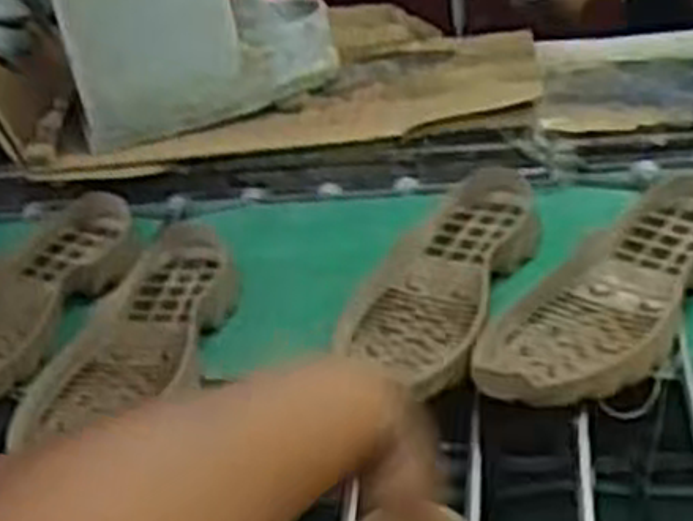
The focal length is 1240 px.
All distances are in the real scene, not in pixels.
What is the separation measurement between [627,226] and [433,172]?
223mm

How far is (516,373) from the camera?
82.2 centimetres

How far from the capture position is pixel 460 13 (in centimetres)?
236.2

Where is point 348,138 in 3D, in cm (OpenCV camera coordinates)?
(0.1, -10.9, 111.8)

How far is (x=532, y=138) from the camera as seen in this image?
1.073 meters

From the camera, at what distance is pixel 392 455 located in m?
0.471

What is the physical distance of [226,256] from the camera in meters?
0.966

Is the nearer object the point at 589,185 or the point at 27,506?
the point at 27,506

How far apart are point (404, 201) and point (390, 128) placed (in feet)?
0.227

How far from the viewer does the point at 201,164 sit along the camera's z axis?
1.128 metres

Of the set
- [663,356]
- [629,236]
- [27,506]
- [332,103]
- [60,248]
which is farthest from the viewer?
[332,103]

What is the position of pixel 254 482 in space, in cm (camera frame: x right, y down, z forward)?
(-2.7, 6.6, 36.3)

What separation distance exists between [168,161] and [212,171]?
4.1cm

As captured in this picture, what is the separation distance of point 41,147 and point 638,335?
1.872 ft

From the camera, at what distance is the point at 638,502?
1174 millimetres

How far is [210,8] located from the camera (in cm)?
111.3

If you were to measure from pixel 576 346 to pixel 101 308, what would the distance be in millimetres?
356

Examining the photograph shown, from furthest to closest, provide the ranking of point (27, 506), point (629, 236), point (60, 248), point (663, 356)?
point (60, 248) > point (629, 236) > point (663, 356) > point (27, 506)

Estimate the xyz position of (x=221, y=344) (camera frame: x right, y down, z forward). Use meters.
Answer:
(-0.092, 0.062, 0.909)

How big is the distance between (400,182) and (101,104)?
0.894ft

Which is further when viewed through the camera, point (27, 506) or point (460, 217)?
point (460, 217)

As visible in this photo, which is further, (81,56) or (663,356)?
(81,56)

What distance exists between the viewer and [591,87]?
1142mm
